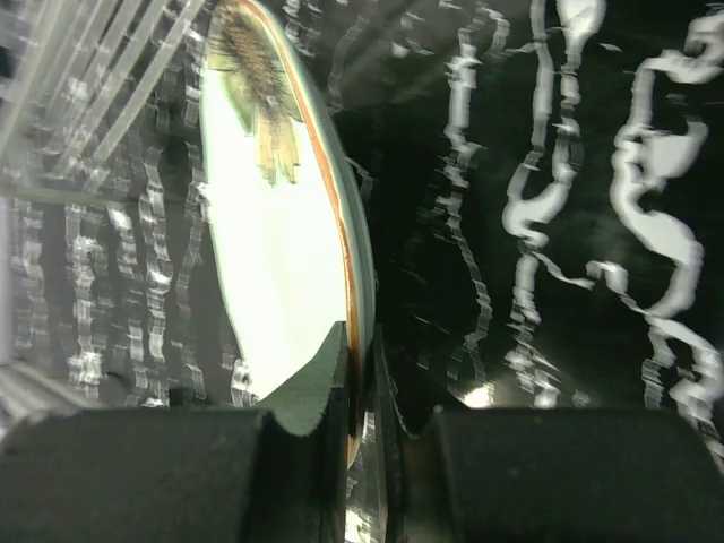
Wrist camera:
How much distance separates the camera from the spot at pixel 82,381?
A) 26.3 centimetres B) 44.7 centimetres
B
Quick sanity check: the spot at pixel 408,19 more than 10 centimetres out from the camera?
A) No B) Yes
B
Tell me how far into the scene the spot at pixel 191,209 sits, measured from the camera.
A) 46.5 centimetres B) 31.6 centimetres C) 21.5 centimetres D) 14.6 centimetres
B
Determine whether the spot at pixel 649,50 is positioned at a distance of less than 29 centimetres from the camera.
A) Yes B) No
A
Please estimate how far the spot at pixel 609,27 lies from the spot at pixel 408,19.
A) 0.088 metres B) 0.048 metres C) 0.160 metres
A
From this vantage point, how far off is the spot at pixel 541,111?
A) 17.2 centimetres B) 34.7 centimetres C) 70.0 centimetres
A
